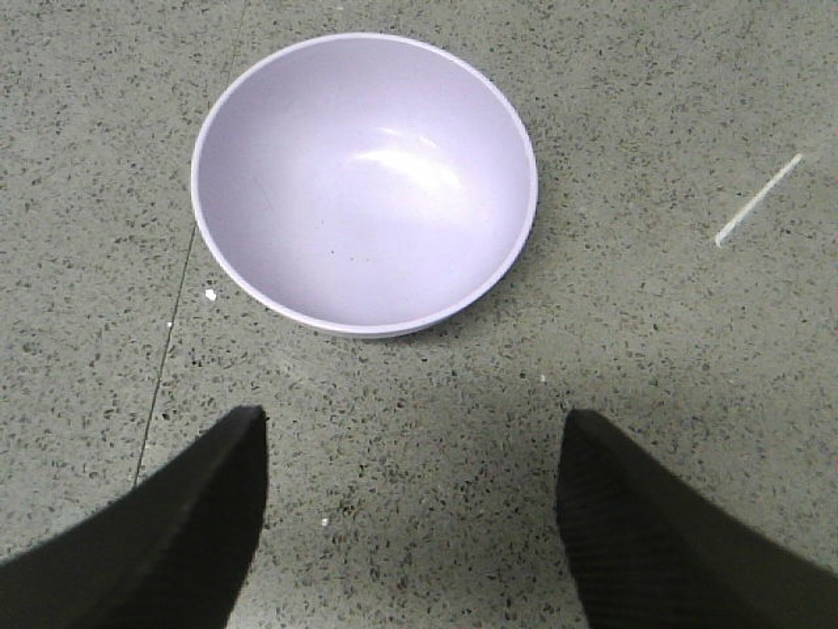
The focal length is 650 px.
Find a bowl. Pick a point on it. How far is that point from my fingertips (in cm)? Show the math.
Where the fingertips would meet: pixel (420, 456), depth ≈ 12.0 cm
Bowl: pixel (364, 177), depth ≈ 30.2 cm
Forward = object depth − fingertip depth = 30.2 − 12.0 = 18.2 cm
Right of the fingertips ≈ -2.6 cm
Down from the fingertips ≈ -8.4 cm
Total distance = √(forward² + right² + down²) = √(18.2² + (-2.6)² + (-8.4)²) = 20.2 cm
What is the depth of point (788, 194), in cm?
33.2
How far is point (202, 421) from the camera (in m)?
0.268
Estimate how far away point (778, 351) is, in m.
0.298
